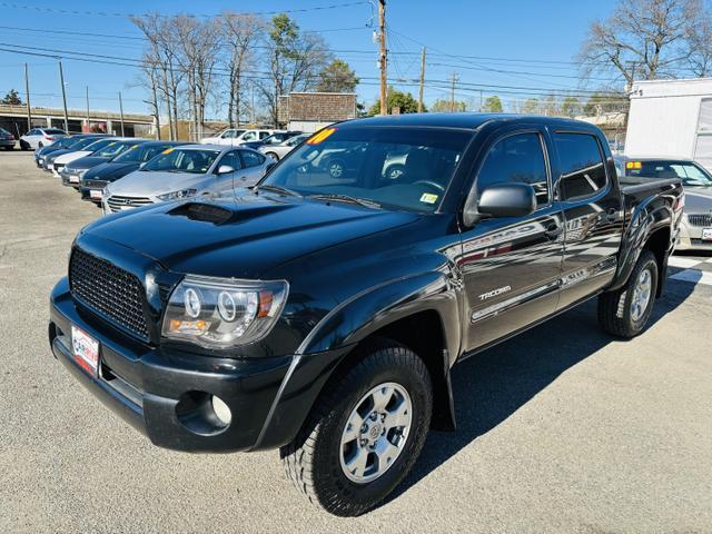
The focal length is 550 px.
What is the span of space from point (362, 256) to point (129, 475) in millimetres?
1679

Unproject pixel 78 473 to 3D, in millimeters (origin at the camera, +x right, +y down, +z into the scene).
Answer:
(-1423, 1058, 2826)

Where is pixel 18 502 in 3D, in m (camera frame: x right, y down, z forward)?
(-1.59, 1.11, 2.60)

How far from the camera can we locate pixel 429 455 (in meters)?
3.13

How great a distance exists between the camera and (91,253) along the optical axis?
2.65m

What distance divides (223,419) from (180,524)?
0.71 m

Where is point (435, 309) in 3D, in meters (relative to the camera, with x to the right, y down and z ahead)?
(0.39, 0.21, 2.69)

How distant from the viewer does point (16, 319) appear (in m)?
5.00

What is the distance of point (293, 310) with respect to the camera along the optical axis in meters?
2.16

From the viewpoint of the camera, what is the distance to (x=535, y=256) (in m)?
3.47

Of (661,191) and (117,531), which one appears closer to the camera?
(117,531)

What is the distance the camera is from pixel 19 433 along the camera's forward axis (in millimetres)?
3158

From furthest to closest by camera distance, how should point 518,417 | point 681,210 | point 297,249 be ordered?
point 681,210 → point 518,417 → point 297,249

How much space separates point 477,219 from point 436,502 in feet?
4.83

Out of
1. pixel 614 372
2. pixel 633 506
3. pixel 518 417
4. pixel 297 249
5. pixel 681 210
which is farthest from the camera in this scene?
pixel 681 210

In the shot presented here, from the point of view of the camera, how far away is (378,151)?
11.5 feet

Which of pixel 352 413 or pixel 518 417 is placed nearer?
pixel 352 413

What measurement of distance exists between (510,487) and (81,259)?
2.50 metres

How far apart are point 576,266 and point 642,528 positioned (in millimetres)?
1843

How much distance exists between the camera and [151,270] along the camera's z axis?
2271 mm

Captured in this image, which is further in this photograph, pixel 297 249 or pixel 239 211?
pixel 239 211

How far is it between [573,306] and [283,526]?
110 inches

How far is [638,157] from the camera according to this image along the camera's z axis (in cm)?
1023
